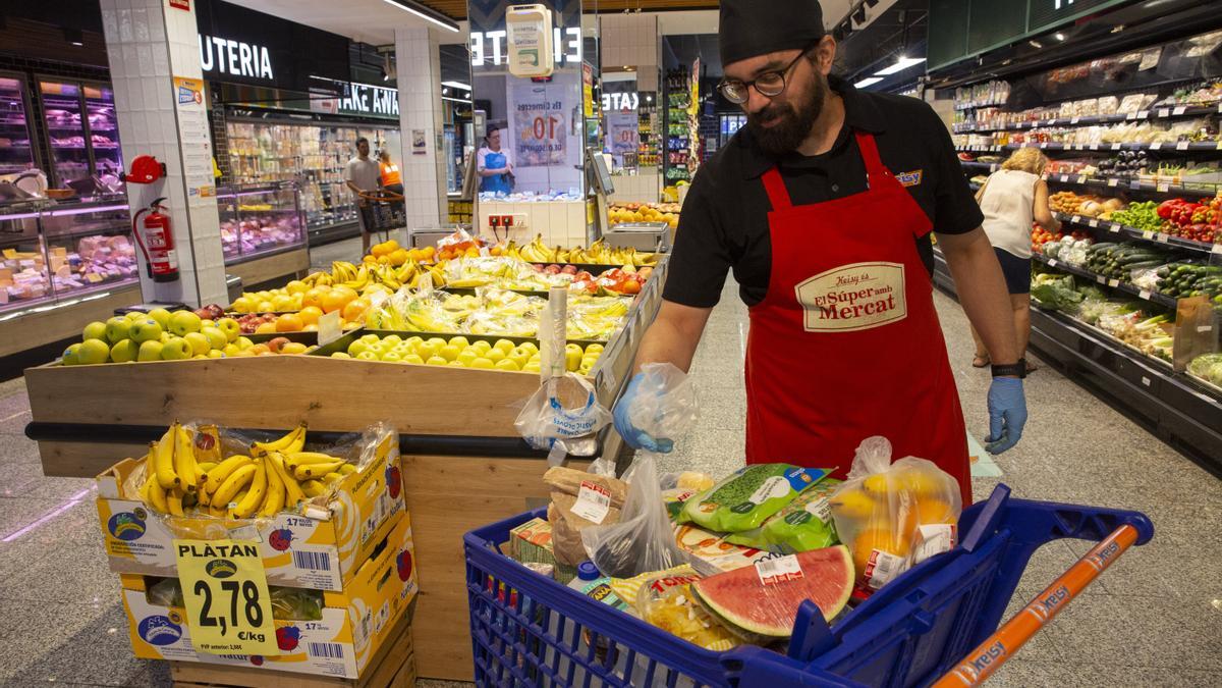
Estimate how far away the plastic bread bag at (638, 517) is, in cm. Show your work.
Edges: (638, 454), (674, 567)
Physical span ≈ 17.0 cm
Span in pixels = √((674 - 638)² + (567 - 454)²) = 119 px
Focal length ≈ 800 px
Distance from the camera = focal length · physical span / span in pixels = 800 · 17.0 / 119 = 114.3 cm
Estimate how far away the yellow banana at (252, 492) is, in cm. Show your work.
Edges: (264, 461), (237, 517)
Physical span ≈ 16.0 cm
Span in pixels = √((264 - 237)² + (517 - 461)²) = 62 px
Distance from the camera = focal length · physical span / span in pixels = 800 · 16.0 / 62 = 206.5 cm
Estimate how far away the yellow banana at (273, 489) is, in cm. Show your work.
Edges: (271, 454), (267, 516)
Physical span ≈ 15.9 cm
Span in pixels = √((271 - 267)² + (516 - 454)²) = 62 px
Distance from the camera = focal length · physical span / span in pixels = 800 · 15.9 / 62 = 205.2 cm
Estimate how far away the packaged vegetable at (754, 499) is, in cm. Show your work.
Edges: (678, 519), (830, 471)
Physical span ≈ 24.1 cm
Span in pixels = √((830 - 678)² + (519 - 471)²) = 159 px
Distance from the camera = focal length · physical span / span in pixels = 800 · 24.1 / 159 = 121.3 cm
